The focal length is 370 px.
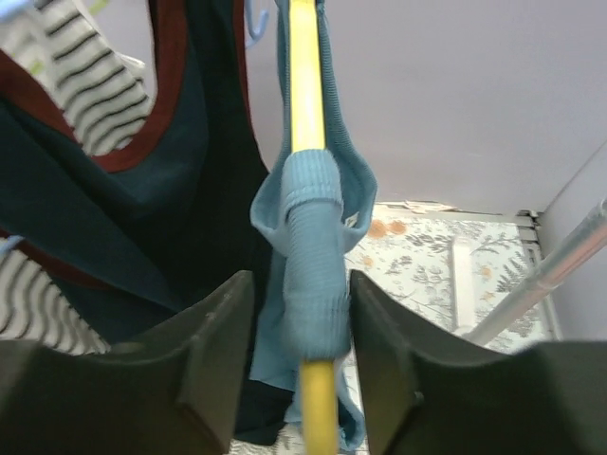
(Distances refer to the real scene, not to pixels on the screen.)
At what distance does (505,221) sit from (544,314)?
175mm

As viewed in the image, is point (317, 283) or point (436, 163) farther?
point (436, 163)

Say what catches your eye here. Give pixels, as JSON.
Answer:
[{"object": "yellow hanger", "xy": [303, 75]}]

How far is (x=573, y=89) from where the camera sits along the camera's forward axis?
0.479m

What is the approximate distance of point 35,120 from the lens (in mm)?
184

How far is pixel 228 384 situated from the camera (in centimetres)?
10.4

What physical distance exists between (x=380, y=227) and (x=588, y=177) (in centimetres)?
32.5

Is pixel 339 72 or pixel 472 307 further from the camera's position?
pixel 472 307

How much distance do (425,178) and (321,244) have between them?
57.1 centimetres

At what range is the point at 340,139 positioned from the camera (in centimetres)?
18.0

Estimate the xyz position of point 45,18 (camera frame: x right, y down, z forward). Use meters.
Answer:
(-0.203, -0.168, 0.290)

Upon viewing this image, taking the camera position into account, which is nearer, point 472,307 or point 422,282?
point 472,307

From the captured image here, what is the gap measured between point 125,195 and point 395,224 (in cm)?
51.0

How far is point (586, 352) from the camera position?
33mm

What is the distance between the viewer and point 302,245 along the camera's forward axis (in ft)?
0.431

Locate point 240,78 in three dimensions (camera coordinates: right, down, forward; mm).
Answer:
(-54, -130, 315)

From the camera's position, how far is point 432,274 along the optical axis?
2.014ft

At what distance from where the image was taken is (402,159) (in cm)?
62.3
